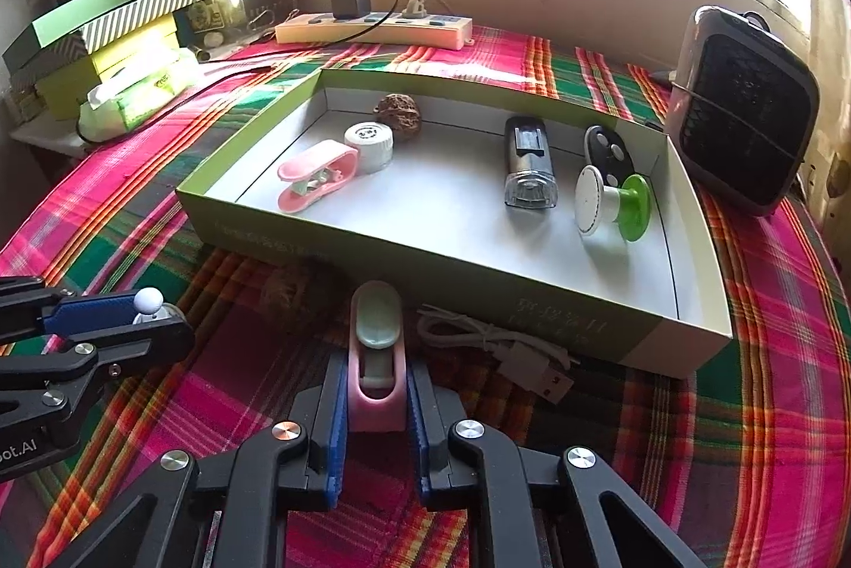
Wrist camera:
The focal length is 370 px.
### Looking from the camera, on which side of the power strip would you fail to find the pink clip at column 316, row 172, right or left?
right

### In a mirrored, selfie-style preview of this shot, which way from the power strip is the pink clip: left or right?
right

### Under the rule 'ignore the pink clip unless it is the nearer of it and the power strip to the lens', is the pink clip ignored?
no

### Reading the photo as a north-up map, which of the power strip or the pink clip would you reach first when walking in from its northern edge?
the power strip

